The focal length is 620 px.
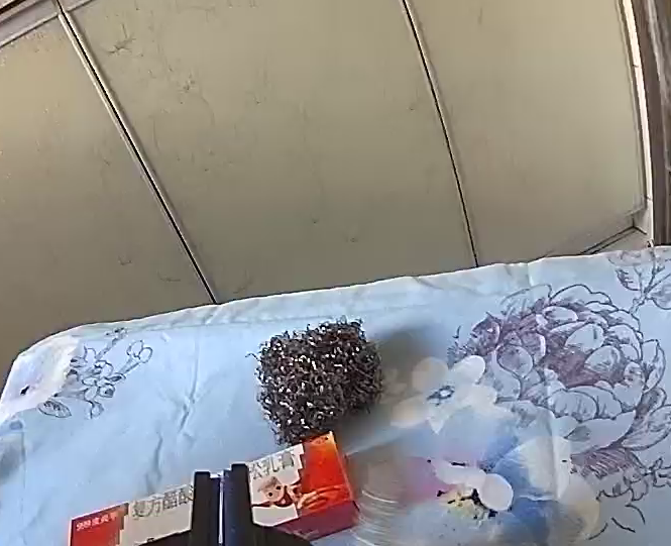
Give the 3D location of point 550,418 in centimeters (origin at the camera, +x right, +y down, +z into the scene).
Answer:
(10.3, 6.5, 27.4)

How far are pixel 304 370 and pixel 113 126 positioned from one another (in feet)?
1.793

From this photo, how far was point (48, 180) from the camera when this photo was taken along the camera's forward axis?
2.359 feet

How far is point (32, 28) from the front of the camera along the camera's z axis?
63.2 cm

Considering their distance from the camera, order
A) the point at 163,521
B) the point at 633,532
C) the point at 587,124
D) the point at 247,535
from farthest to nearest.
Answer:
the point at 587,124
the point at 163,521
the point at 633,532
the point at 247,535

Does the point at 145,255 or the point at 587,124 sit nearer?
the point at 145,255

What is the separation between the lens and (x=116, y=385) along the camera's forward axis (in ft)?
1.251

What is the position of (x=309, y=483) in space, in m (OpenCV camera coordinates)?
(-0.009, 0.089, 0.254)

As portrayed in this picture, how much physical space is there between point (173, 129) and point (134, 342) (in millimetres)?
424

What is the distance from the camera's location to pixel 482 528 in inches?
9.46

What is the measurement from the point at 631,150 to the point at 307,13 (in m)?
0.628

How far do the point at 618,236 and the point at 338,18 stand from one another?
2.224ft

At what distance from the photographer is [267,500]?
0.828ft

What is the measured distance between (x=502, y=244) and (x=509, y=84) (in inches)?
10.37

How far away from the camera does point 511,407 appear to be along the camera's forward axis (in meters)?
0.286

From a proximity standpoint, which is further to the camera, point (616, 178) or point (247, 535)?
point (616, 178)

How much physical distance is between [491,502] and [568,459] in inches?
1.56

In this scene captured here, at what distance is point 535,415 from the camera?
10.94 inches

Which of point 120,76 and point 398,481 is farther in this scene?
point 120,76

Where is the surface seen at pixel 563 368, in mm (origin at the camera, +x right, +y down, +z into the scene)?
(115, 45, 294)

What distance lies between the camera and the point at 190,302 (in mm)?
861

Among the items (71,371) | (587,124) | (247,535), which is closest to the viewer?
(247,535)

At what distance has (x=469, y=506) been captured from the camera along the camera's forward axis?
0.251 m
